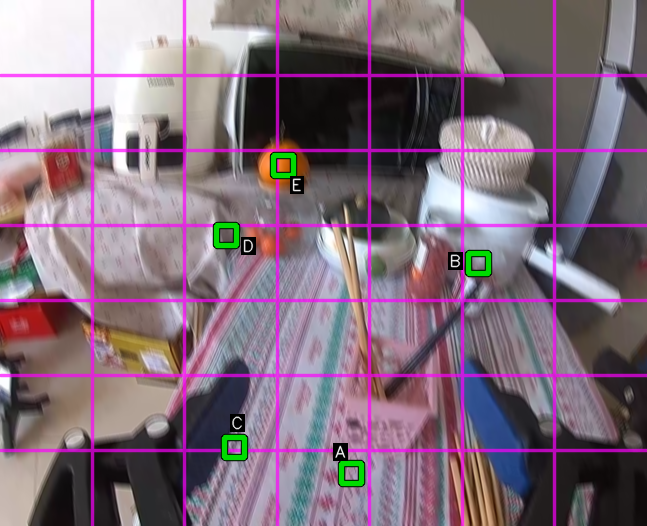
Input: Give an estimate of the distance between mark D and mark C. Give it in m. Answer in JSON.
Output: {"estimate_m": 0.445}
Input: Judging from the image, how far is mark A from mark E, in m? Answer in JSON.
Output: {"estimate_m": 0.424}
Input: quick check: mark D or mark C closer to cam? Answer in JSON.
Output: {"estimate": "mark C"}
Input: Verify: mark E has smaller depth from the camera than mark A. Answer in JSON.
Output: {"estimate": false}
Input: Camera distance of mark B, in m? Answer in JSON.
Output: {"estimate_m": 0.399}
